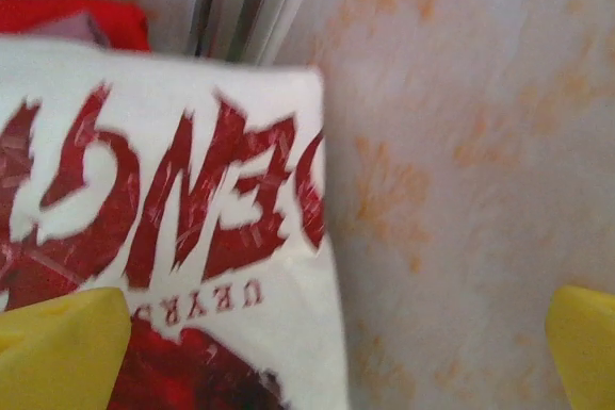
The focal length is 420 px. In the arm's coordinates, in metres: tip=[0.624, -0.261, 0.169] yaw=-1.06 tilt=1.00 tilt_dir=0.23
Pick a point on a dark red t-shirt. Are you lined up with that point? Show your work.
Dark red t-shirt: pixel (66, 11)
Spot straight below the gripper: (268, 330)
Offset right in the image ≈ -0.095 m
Offset up in the image ≈ 0.123 m
Image right, in the arm's axes = (cos(yaw), sin(yaw)) = (cos(-1.06), sin(-1.06)) = (0.489, -0.872)
Image up, in the arm's axes = (-sin(yaw), cos(yaw)) = (0.872, 0.489)
Move = offset right * image right + offset up * image up = -0.095 * (0.489, -0.872) + 0.123 * (0.872, 0.489) = (0.061, 0.143) m
New position = tip + move = (0.624, -0.261) + (0.061, 0.143) = (0.685, -0.118) m
Distance to move = sqrt(0.061^2 + 0.143^2) = 0.155 m
Lined up (within 0.02 m)? 0.155 >= 0.02, so no
